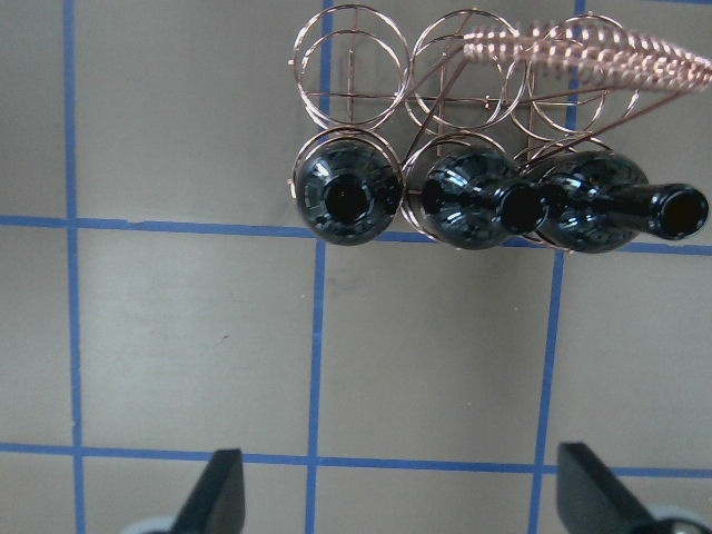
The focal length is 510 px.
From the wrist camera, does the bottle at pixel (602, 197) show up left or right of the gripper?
Right.
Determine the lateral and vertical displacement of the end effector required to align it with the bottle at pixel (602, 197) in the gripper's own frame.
5.5 in right; 3.4 in up.
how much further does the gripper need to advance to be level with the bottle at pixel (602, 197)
6.6 in.
